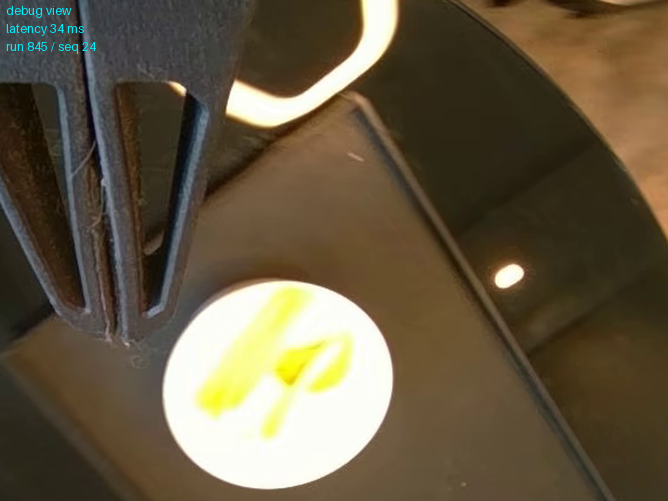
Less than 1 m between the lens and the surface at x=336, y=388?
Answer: Yes
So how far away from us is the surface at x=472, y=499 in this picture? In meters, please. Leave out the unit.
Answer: 0.518
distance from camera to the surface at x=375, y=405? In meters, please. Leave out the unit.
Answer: 0.440
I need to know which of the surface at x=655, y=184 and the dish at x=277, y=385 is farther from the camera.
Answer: surface at x=655, y=184
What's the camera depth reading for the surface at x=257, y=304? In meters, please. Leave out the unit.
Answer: 0.436
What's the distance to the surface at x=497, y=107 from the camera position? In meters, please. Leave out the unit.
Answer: 0.450
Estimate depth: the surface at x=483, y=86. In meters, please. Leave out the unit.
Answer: 0.444
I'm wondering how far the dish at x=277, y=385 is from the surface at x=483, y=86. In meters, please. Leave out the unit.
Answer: 0.205
